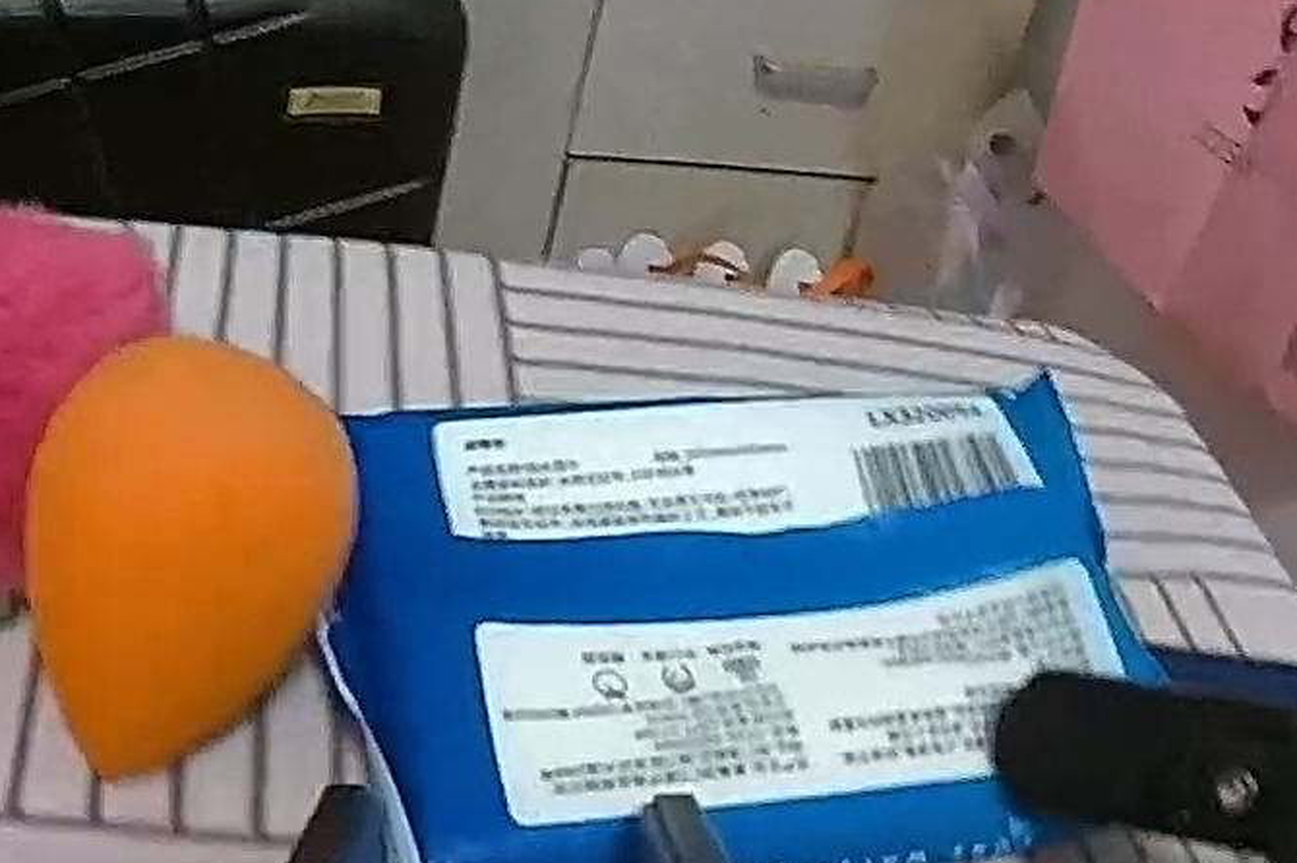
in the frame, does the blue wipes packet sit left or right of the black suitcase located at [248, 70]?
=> Right
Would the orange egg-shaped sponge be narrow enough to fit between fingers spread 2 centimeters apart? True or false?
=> False
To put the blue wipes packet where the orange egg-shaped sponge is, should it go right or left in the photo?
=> Left
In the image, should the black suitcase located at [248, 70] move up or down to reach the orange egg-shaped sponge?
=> Down
